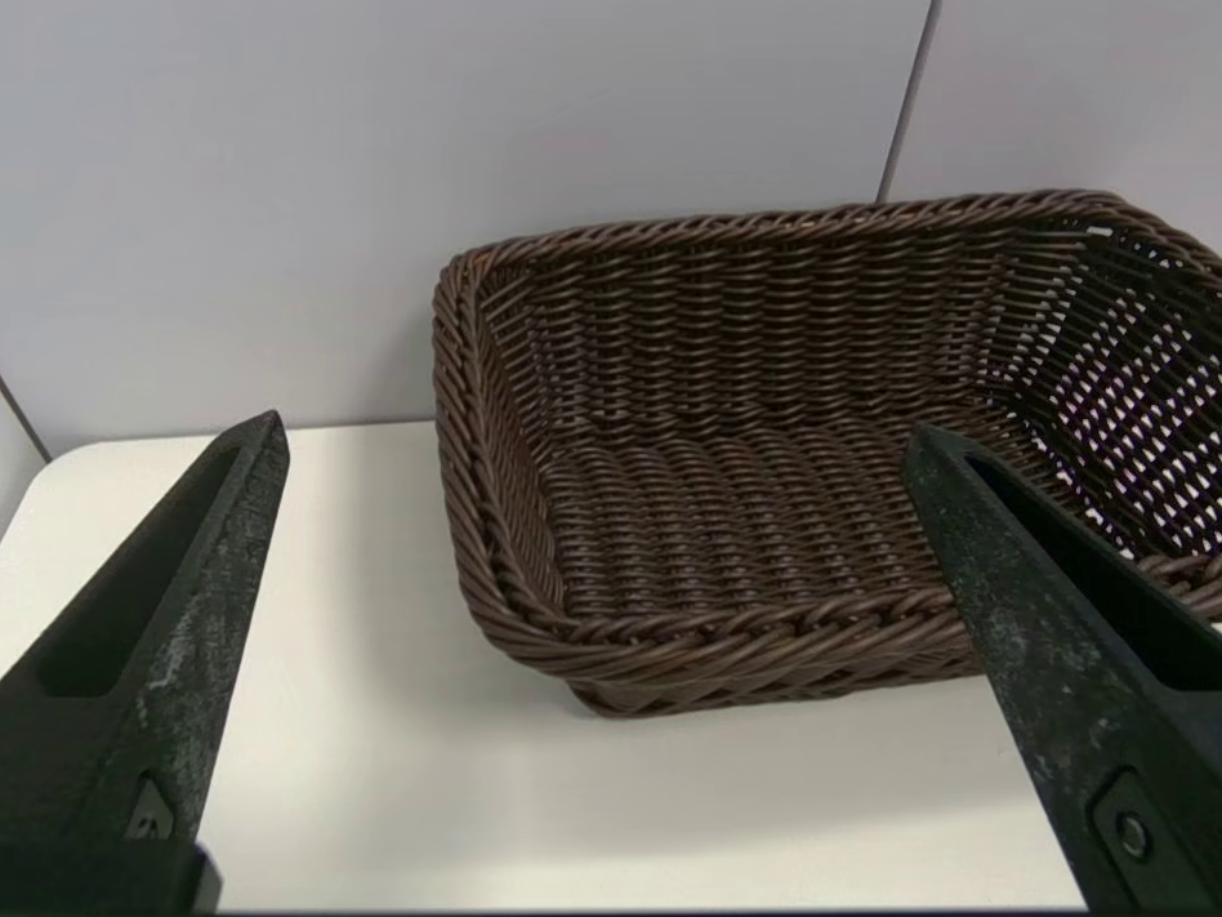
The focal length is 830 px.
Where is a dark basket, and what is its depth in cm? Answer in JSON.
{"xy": [699, 365], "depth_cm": 37.1}
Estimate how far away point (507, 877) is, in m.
0.269
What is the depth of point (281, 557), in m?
0.370
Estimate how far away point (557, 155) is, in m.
0.330
